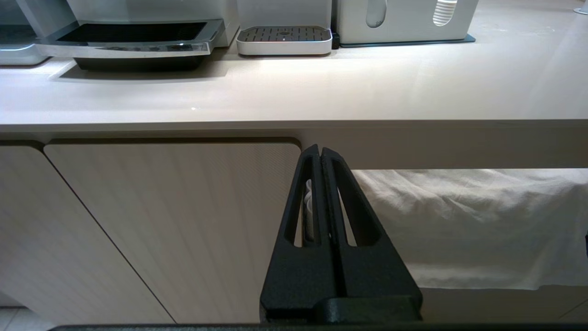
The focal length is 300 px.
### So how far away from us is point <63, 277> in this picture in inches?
30.2

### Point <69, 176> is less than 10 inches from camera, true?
no

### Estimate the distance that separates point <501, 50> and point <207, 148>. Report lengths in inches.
23.9

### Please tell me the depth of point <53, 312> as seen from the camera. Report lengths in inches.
36.8

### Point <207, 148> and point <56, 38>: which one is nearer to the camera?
point <207, 148>

